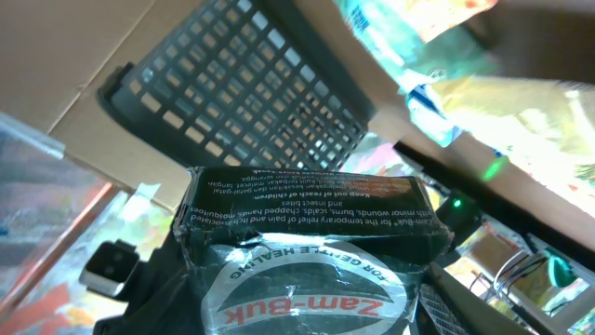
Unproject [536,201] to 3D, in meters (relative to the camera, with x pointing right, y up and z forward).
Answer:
(0.268, -0.039, 0.331)

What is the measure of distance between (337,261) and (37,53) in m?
0.857

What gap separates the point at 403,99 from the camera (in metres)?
0.397

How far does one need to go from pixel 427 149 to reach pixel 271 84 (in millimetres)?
284

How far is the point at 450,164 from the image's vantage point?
479 millimetres

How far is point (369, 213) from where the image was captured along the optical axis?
7.5 cm

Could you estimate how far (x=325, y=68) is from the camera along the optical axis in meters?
0.479

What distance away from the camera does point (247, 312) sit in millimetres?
79

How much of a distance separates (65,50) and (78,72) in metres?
0.049

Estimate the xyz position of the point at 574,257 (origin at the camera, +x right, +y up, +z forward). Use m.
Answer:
(0.324, -0.106, 0.348)

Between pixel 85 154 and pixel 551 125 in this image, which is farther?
pixel 85 154

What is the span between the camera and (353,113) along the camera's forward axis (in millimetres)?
537

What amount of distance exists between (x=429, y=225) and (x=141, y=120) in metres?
0.413

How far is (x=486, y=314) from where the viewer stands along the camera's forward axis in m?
0.058

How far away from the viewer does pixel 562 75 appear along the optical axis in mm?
165

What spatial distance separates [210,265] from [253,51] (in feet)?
1.297

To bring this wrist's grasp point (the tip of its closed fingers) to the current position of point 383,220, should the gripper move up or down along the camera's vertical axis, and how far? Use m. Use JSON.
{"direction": "up", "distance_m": 0.022}

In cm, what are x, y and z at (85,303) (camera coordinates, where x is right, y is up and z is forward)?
(-68.5, -44.8, 97.4)

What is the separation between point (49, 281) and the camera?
0.907m

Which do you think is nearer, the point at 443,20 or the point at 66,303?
the point at 443,20

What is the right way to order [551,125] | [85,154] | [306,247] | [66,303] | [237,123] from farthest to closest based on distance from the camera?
1. [66,303]
2. [85,154]
3. [237,123]
4. [551,125]
5. [306,247]

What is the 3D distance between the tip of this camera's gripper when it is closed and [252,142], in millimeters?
392

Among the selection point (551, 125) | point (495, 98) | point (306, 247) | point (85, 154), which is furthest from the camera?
point (85, 154)

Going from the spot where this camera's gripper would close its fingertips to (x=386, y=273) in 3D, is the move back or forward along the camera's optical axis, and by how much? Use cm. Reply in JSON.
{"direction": "back", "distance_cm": 1.9}

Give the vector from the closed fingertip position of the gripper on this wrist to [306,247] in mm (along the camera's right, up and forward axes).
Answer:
(3, 16, -25)

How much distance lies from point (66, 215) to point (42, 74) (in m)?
0.402

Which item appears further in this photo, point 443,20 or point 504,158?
point 504,158
